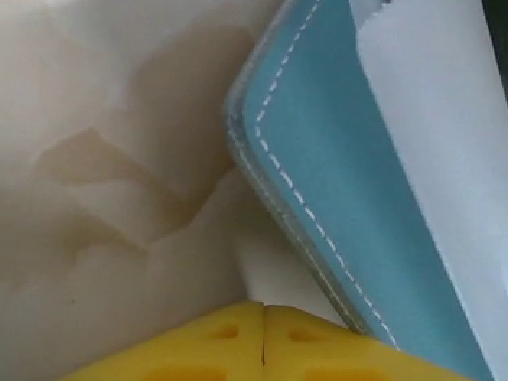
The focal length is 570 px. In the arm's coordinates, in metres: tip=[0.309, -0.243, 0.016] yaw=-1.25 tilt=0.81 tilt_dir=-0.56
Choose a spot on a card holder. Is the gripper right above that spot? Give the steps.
Card holder: at (313, 136)
Where the gripper would land: (254, 327)
Offset right in the picture ≈ -0.004 m
Offset up in the picture ≈ 0.032 m
Picture right, in the arm's axes = (cos(yaw), sin(yaw)) = (cos(-1.25), sin(-1.25)) = (0.315, -0.949)
Picture up, in the arm's axes = (-sin(yaw), cos(yaw)) = (0.949, 0.315)
Move = offset right × picture right + offset up × picture up = -0.004 × (0.315, -0.949) + 0.032 × (0.949, 0.315) = (0.029, 0.014) m
Goal = tip + move = (0.309, -0.243) + (0.029, 0.014) = (0.338, -0.229) m
Distance to move = √(0.029² + 0.014²) = 0.032 m
Lined up (within 0.02 m)? 0.032 ≥ 0.02, so no
